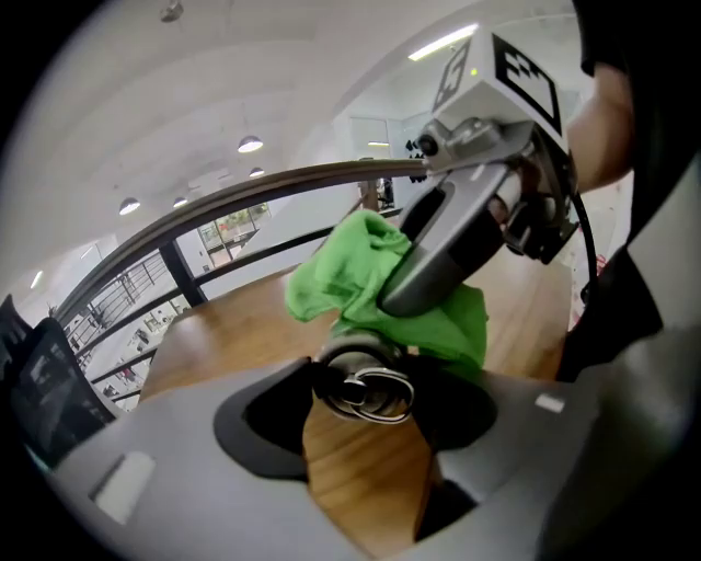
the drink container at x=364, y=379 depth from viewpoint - 2.3 inches
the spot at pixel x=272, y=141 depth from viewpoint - 141.7 inches
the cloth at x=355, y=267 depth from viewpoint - 3.9 inches
